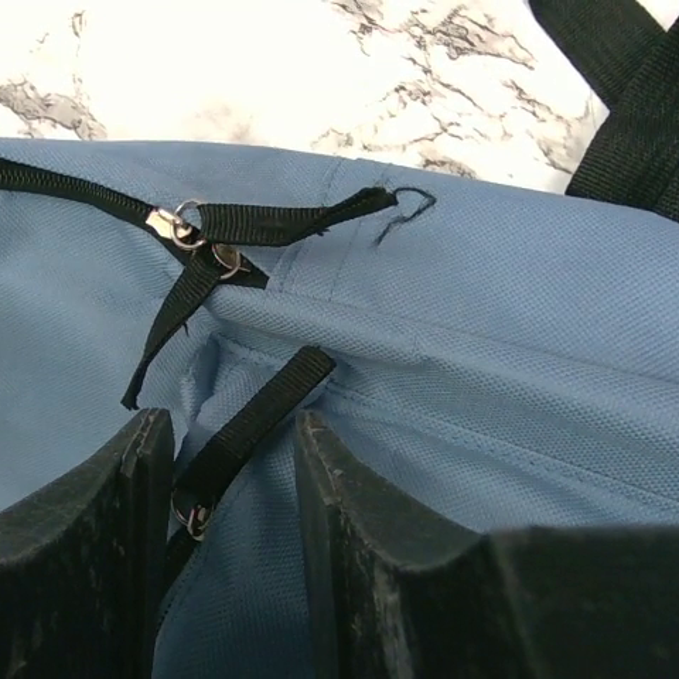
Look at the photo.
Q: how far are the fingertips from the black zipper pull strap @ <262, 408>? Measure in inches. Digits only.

0.4

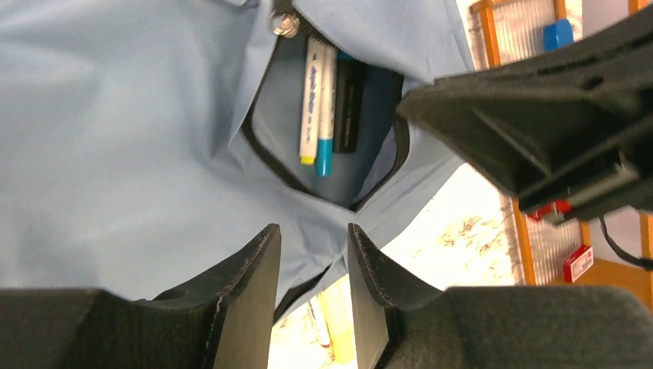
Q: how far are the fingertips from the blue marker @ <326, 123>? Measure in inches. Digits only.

4.9

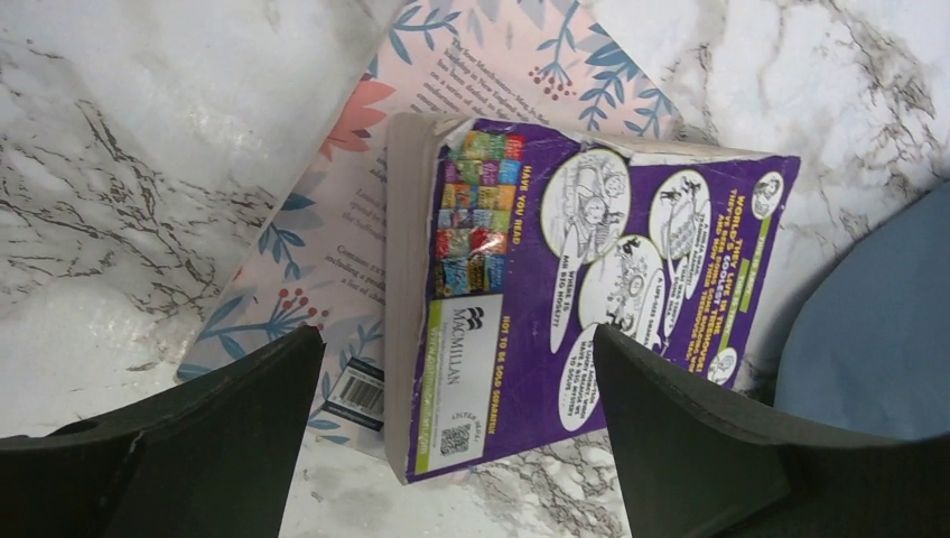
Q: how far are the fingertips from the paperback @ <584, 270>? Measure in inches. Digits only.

2.5

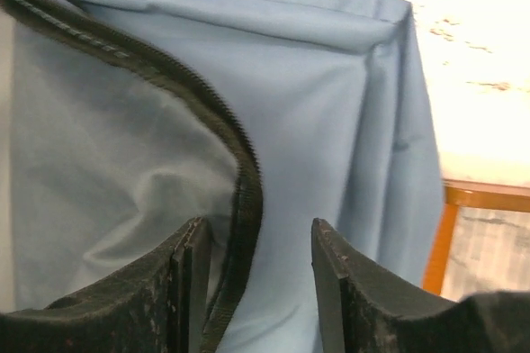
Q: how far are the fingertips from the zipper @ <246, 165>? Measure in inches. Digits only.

2.0

